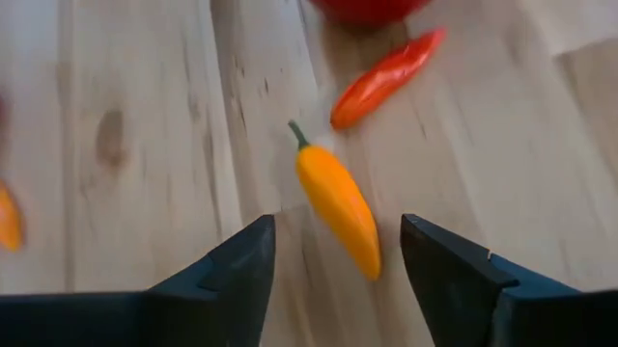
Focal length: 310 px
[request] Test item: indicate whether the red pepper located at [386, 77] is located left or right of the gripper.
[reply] right
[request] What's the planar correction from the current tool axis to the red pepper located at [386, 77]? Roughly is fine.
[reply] right by 2cm, then up by 5cm
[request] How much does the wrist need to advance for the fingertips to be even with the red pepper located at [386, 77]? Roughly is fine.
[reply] 3cm
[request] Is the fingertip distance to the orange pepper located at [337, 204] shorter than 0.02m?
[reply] yes
